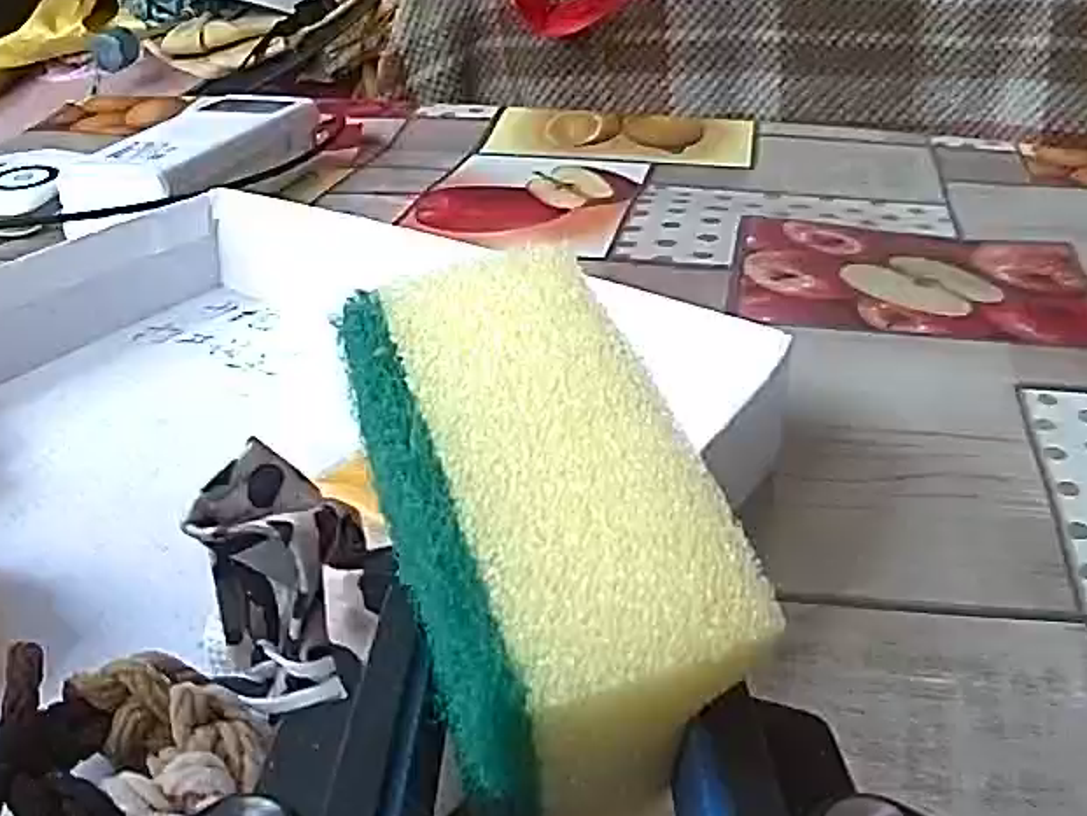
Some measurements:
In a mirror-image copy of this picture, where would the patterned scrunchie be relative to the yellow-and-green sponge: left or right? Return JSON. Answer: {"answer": "right"}
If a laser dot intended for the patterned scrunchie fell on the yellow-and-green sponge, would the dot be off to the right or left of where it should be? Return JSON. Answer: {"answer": "right"}
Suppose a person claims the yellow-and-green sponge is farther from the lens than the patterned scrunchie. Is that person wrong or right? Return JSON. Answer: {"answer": "wrong"}
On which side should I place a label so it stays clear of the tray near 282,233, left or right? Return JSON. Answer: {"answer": "right"}
